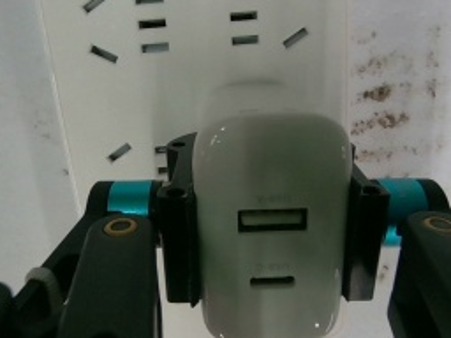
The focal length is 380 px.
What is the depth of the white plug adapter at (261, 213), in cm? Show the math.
Real span ≈ 3.2 cm
Edge pixels: (198, 213), (344, 213)
Span in the image = 344 - 198 = 146 px
Depth = focal length * real span / span in the image = 380 * 3.2 / 146 = 8.3 cm
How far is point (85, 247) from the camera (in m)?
0.07
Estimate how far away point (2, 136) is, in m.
0.14
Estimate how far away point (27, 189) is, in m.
0.15
